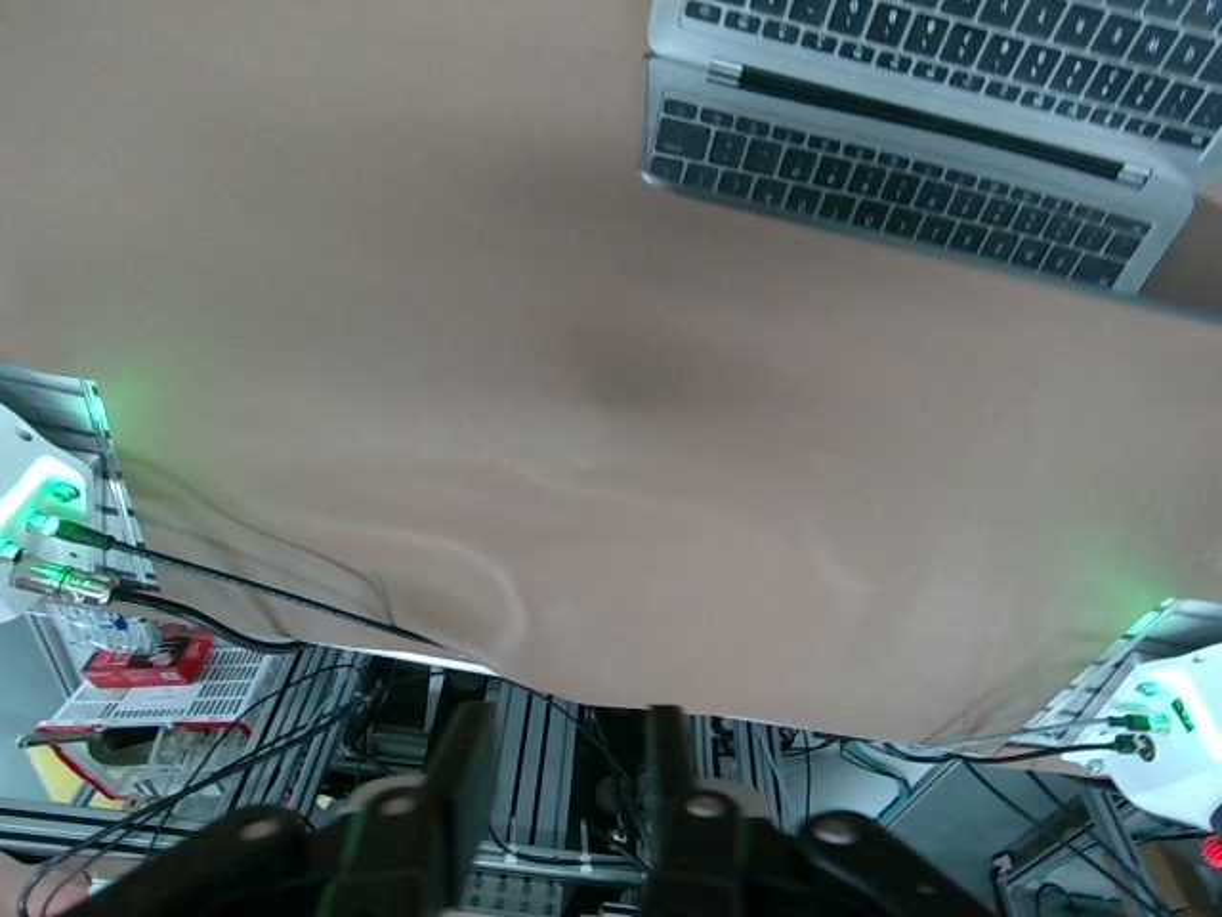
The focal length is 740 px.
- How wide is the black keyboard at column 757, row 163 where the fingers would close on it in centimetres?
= 4.0
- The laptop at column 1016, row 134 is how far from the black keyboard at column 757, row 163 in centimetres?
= 13.0
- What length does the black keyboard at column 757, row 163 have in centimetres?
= 27.4
